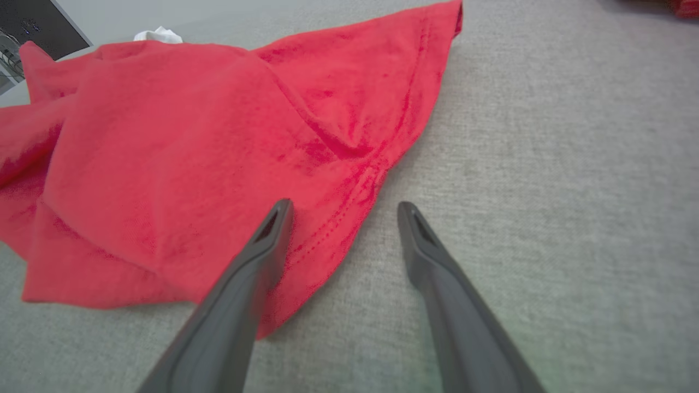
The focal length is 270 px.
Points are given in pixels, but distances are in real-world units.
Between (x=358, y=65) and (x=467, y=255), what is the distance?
4.46 inches

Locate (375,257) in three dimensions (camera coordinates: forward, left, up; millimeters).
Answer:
(98, -10, -24)

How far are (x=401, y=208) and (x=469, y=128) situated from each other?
0.057 m

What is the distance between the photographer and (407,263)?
8.7 centimetres

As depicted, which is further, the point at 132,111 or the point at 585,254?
the point at 132,111

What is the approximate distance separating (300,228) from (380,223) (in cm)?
3.1

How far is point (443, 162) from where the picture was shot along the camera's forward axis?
0.115m

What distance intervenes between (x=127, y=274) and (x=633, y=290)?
177mm

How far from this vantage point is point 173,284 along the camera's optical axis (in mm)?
95

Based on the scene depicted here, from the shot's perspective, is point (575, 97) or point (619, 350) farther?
point (575, 97)

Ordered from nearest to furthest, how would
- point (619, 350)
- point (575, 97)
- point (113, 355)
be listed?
point (619, 350)
point (113, 355)
point (575, 97)

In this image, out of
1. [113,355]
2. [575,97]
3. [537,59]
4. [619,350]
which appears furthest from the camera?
[537,59]

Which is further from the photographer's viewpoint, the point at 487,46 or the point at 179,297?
the point at 487,46

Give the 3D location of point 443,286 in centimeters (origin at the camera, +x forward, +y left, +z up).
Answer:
(7.0, -2.5, -2.5)

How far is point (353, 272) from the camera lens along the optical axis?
0.318ft

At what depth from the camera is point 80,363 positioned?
3.89 inches

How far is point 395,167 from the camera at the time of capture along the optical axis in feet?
0.390

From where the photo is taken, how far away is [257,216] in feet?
0.351

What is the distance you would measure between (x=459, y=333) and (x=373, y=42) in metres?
0.150

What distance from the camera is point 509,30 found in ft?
0.557

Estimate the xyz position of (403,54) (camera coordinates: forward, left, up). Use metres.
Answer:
(0.138, -0.028, 0.072)

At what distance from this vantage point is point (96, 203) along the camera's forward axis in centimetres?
11.2
